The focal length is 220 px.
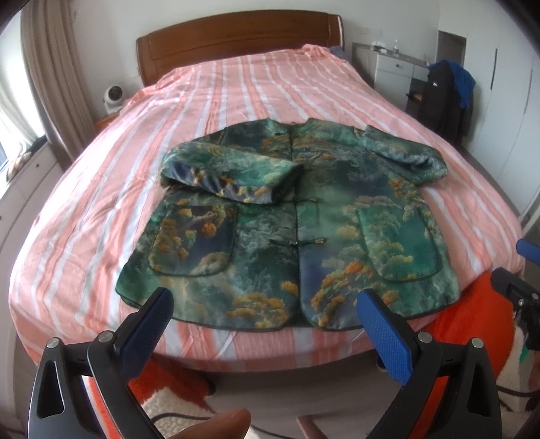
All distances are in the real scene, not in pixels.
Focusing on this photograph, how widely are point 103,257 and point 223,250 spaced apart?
0.921 ft

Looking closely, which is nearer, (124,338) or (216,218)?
(124,338)

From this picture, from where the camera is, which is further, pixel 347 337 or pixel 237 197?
pixel 237 197

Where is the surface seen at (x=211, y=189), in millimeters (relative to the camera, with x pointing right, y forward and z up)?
(-122, 445, 63)

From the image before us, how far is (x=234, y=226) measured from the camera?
0.382 m

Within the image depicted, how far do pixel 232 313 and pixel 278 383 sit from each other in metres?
0.684

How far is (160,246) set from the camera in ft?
1.180

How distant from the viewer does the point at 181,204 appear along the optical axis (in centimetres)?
43.9

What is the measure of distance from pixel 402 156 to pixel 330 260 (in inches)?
14.77

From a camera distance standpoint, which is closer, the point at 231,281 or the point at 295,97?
the point at 231,281

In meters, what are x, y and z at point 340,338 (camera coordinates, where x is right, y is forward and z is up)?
(0.111, 0.292, -0.182)

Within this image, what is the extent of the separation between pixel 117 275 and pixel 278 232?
316 millimetres

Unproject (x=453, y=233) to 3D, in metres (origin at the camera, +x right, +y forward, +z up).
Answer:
(0.412, 0.363, -0.025)

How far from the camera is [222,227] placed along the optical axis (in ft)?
1.252

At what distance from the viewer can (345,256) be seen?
319 millimetres

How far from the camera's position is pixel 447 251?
1.029ft

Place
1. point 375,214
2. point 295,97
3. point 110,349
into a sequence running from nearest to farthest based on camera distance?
1. point 110,349
2. point 375,214
3. point 295,97

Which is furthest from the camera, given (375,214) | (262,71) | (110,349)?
(262,71)

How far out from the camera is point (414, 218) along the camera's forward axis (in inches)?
13.86

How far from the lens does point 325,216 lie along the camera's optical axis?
372 millimetres

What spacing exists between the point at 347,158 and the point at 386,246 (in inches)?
10.70

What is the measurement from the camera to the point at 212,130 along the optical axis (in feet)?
2.410

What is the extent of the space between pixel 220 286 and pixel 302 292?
0.116 metres
